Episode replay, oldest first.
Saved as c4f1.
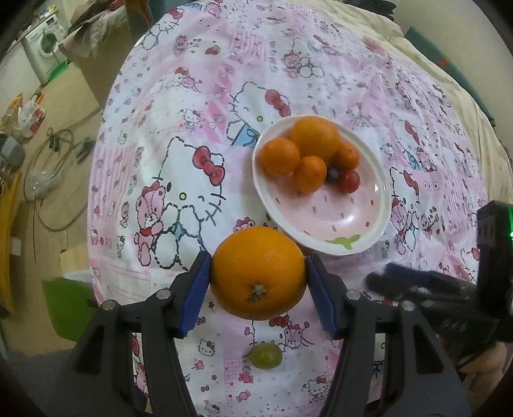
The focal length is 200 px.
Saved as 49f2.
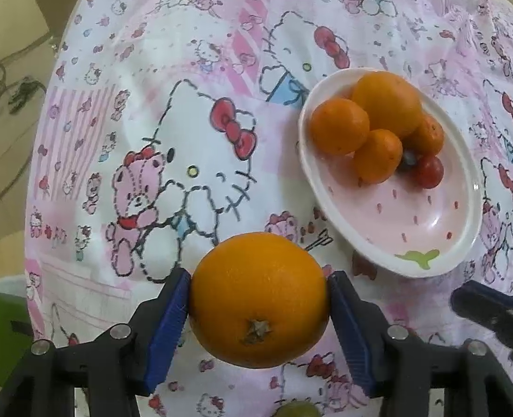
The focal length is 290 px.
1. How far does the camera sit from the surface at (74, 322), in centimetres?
15.7cm
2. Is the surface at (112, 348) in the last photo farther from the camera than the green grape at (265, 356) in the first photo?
nope
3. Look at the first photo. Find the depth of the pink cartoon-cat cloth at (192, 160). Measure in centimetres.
19.7cm
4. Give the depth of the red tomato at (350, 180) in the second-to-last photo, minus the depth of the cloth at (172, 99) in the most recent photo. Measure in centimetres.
4.7cm
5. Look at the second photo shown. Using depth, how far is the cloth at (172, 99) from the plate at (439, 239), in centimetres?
24.6cm
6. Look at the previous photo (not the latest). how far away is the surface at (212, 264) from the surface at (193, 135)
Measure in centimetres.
15.8cm
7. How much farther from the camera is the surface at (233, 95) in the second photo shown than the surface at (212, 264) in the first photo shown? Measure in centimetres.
9.6cm
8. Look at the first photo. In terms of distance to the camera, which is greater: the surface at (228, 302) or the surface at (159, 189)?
the surface at (159, 189)
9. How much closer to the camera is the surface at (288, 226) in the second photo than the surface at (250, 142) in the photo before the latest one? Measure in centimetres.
3.3cm
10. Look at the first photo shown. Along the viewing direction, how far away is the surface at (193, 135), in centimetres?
20.8cm
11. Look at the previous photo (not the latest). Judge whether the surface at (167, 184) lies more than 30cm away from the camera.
nope
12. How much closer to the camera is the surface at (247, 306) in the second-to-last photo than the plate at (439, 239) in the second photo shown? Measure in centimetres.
11.9cm
